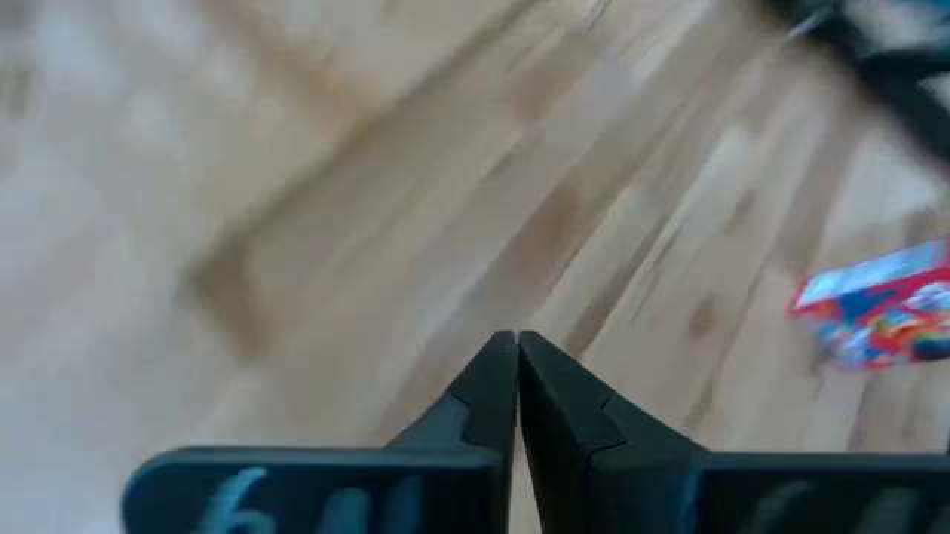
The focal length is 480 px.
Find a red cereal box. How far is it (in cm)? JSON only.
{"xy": [872, 306], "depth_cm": 35.0}
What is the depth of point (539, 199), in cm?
35.5
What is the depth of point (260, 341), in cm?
26.3
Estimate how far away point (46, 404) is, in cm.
22.5
